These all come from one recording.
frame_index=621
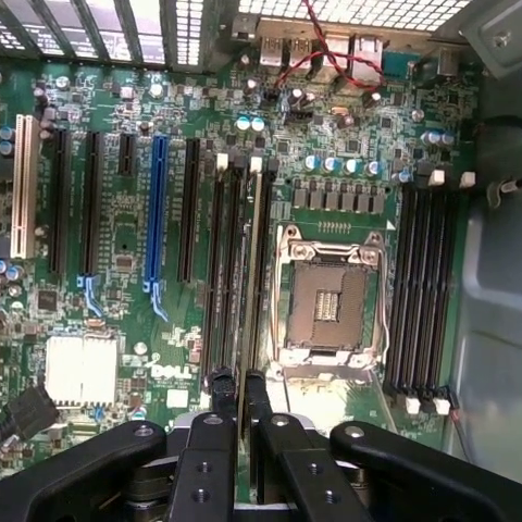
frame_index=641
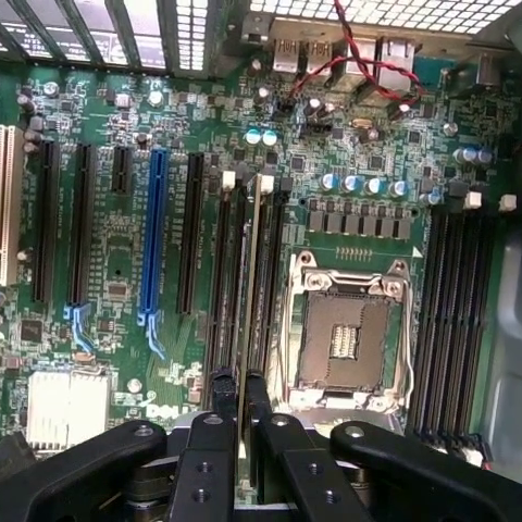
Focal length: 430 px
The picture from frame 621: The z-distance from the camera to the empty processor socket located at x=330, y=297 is 284 millimeters.
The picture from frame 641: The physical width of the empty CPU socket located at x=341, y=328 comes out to 48 millimeters.
